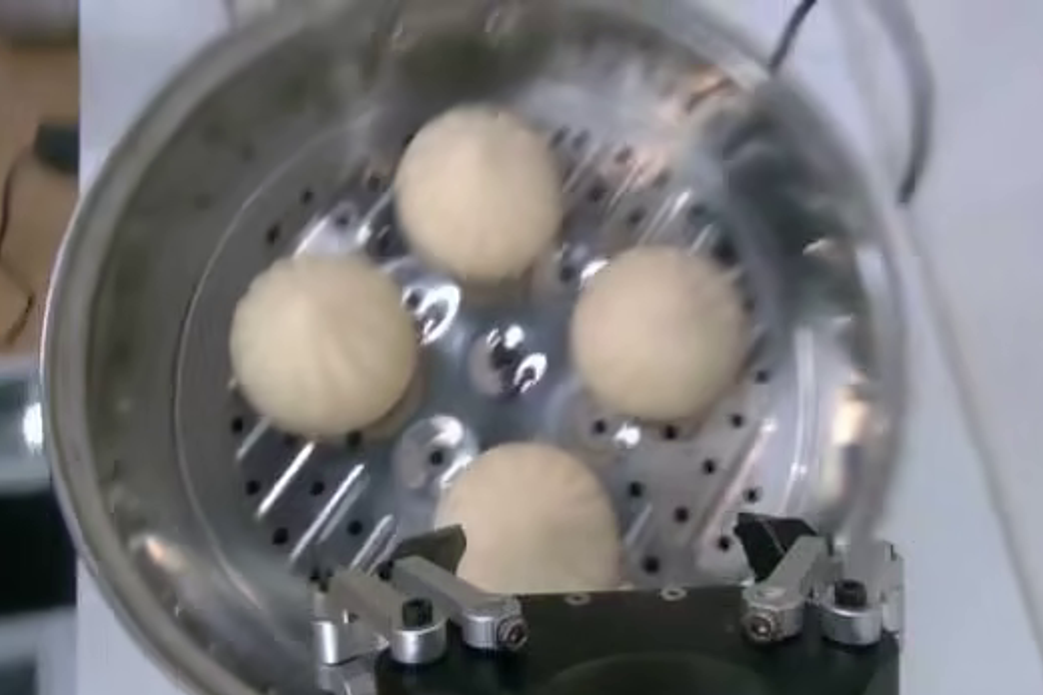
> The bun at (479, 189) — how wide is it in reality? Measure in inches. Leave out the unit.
2.8
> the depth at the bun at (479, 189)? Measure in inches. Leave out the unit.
10.5
